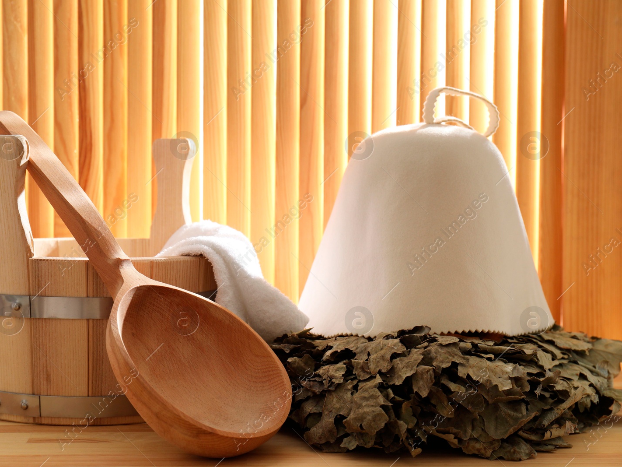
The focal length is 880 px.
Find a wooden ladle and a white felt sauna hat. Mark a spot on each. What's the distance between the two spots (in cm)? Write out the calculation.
Wooden ladle: pixel (169, 335), depth ≈ 83.4 cm
White felt sauna hat: pixel (427, 239), depth ≈ 91.8 cm
Gap in the image plane ≈ 27.5 cm
Depth gap = 91.8 - 83.4 = 8.4 cm
Total distance = sqrt(gap in the image plane^2 + depth gap^2) = sqrt(27.5^2 + 8.4^2) = 28.8 cm
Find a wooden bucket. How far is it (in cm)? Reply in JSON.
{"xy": [51, 300], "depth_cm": 82.7}
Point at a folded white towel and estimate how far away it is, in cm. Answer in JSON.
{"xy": [239, 278], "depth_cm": 89.0}
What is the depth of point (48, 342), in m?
0.83
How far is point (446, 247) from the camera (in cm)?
91.5
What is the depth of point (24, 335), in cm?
83.6
